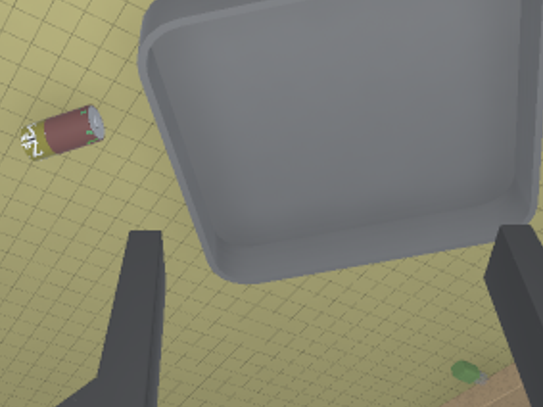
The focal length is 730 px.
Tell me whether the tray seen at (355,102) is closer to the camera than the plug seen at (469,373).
Yes
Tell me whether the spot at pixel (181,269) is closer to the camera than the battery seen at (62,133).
No
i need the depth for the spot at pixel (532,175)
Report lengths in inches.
20.4 in
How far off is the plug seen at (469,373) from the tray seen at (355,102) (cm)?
35.5 cm
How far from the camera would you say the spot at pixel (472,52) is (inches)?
19.0 in
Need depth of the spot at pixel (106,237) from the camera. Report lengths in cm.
58.3 cm
